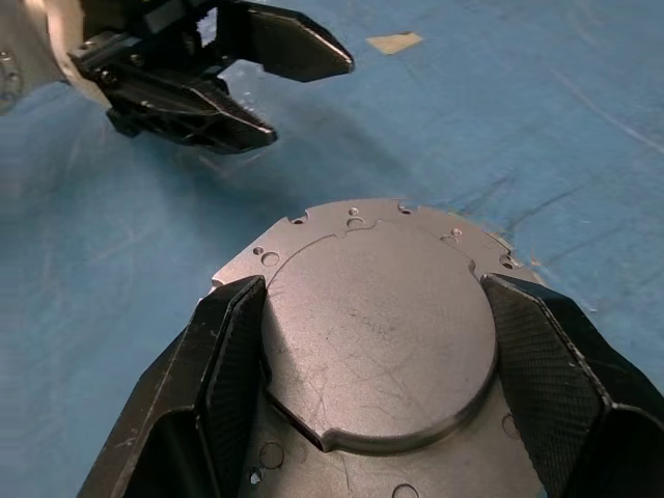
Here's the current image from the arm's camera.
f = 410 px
**Question:** Depth to the lid at pixel (379, 333), please.
A: 48 millimetres B: 90 millimetres C: 13 millimetres D: 25 millimetres
**Answer:** B

**Question:** For this photo, is the point at (213, 224) or the point at (267, 330) closer to the camera?
A: the point at (213, 224) B: the point at (267, 330)
**Answer:** B

**Question:** The point at (443, 92) is how far from the camera?
A: 471 millimetres B: 234 millimetres
**Answer:** B

**Question:** I'm checking: the point at (461, 386) further than 50 millimetres from the camera?
A: No B: Yes
**Answer:** B

**Question:** In this picture, how far from the camera is the point at (240, 168)?
A: 84 millimetres B: 50 millimetres C: 233 millimetres D: 139 millimetres
**Answer:** C

**Question:** Straight-line distance, the point at (267, 330) to the lid at pixel (379, 333)?
A: 14 millimetres B: 26 millimetres
**Answer:** B

